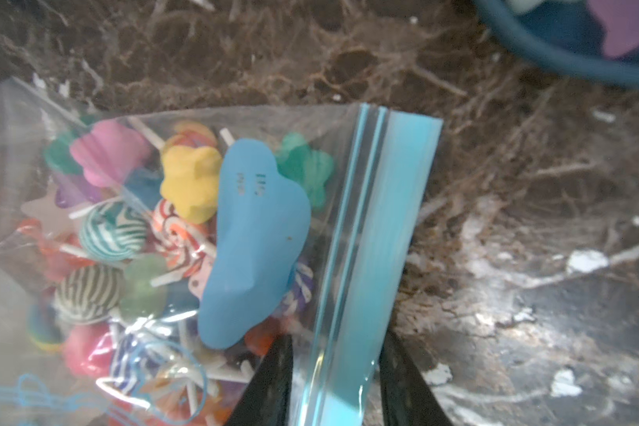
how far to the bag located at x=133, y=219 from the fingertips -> Around 8.4cm to the bag located at x=133, y=219.
